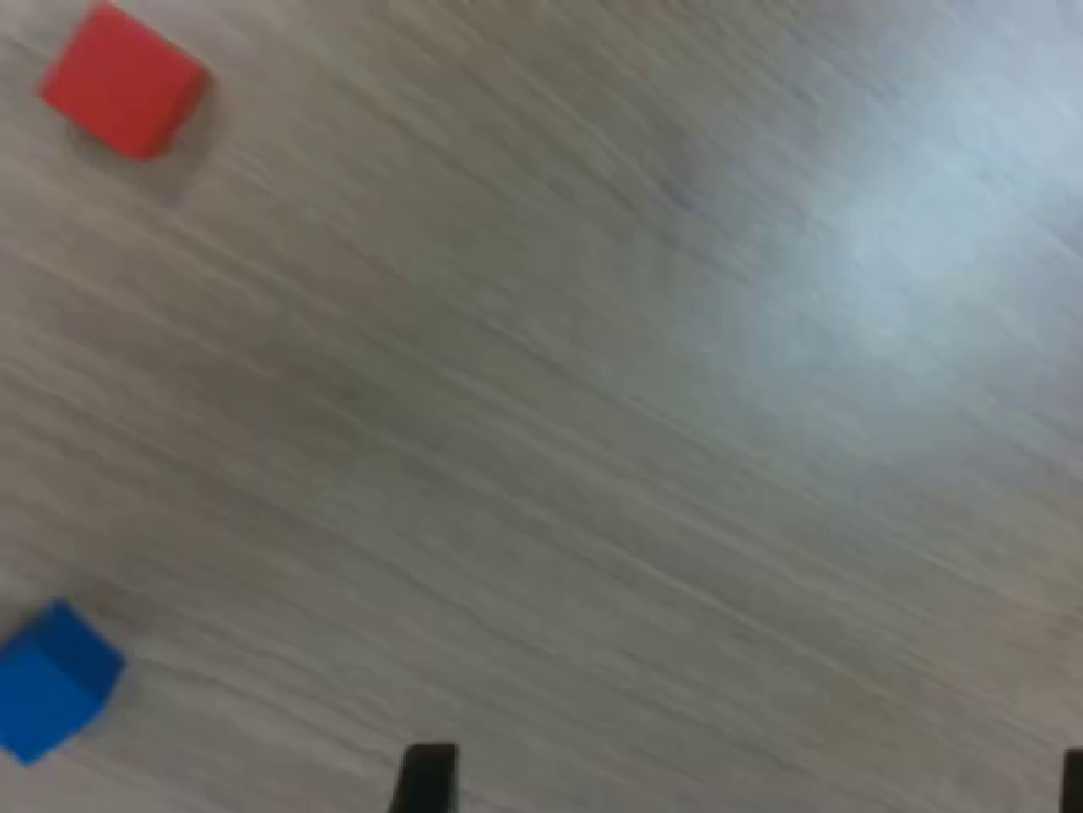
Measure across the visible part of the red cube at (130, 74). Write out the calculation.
Actual size ~ 2.5 cm
Edge pixels: (92, 132), (156, 36)
Size in pixels = sqrt((156 - 92)**2 + (132 - 36)**2) = 115 px
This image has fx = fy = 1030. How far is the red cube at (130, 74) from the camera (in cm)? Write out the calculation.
Distance from the camera = focal length * actual size / size in pixels = 1030 * 2.5 / 115 = 22.4 cm
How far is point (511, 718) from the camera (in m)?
0.31
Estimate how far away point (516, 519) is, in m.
0.30
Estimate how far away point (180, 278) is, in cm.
26.5
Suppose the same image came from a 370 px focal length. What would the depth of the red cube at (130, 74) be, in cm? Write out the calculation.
Distance from the camera = focal length * actual size / size in pixels = 370 * 2.5 / 115 = 8.0 cm
